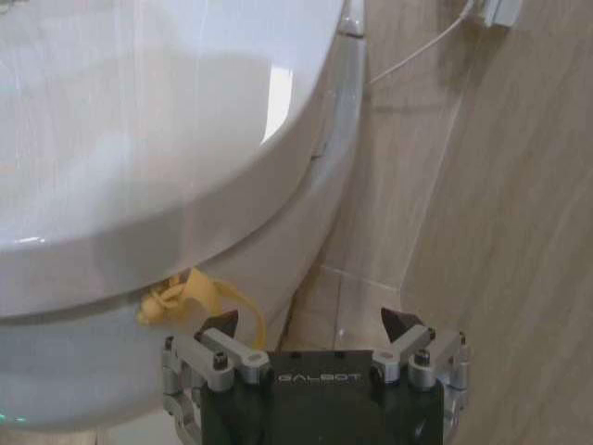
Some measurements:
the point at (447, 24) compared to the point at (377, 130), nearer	point at (447, 24)
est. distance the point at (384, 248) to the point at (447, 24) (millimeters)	411
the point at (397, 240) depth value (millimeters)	799
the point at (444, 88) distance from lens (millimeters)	661
